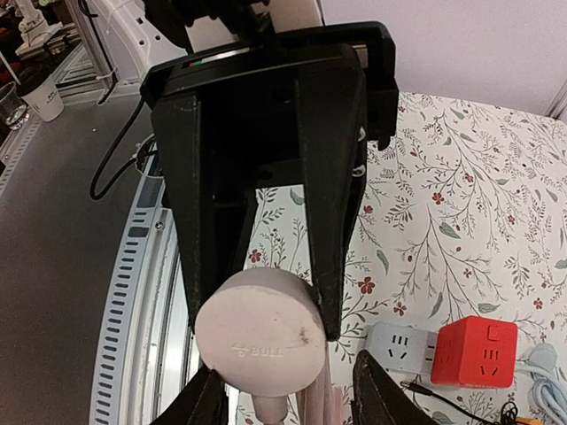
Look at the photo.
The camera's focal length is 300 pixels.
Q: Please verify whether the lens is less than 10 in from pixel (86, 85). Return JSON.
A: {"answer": false}
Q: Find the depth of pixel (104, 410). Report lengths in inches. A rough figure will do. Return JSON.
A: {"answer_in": 9}
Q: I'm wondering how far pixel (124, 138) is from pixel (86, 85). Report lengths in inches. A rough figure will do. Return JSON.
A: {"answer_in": 11}
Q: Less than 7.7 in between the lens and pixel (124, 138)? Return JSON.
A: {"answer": false}
